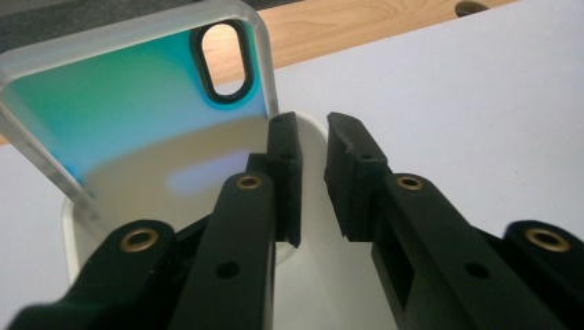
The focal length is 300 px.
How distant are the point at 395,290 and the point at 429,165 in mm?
176

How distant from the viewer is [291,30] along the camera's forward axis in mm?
303

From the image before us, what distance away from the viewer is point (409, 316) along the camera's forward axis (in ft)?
0.218

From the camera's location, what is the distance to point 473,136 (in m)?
0.244

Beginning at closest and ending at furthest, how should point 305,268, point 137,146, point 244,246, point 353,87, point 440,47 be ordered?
point 244,246, point 137,146, point 305,268, point 353,87, point 440,47

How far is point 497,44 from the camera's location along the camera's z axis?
0.299m

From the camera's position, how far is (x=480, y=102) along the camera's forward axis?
0.262m

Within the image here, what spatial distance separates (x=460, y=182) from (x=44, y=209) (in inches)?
11.26

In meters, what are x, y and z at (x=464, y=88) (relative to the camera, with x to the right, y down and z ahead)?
(0.155, -0.069, 0.267)

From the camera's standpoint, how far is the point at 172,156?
120 millimetres

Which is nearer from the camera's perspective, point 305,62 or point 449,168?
point 449,168

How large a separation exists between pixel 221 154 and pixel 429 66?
0.231 m

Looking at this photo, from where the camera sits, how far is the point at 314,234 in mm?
183

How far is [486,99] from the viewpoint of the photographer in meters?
0.264

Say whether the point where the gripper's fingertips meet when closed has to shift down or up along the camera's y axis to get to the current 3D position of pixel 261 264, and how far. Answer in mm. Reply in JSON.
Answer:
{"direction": "down", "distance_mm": 23}

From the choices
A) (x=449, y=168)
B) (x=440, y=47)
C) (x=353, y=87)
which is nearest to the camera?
(x=449, y=168)

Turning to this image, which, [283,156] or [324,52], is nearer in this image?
[283,156]

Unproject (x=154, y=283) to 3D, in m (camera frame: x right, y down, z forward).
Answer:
(-0.026, 0.023, 0.056)

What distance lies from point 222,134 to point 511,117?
26.0cm

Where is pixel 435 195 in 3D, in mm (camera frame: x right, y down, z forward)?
(36, 8, 75)

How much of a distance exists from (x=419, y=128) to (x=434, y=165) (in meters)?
0.034

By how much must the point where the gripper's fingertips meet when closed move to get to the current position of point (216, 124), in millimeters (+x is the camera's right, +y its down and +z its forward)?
(-34, -11, 9)

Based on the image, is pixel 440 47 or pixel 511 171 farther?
pixel 440 47

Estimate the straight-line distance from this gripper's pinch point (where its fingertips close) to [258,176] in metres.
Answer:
0.029

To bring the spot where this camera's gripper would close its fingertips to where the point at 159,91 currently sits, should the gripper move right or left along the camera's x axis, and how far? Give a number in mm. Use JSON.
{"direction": "left", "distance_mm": 49}

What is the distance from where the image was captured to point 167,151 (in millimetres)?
117

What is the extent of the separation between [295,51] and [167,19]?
0.219 metres
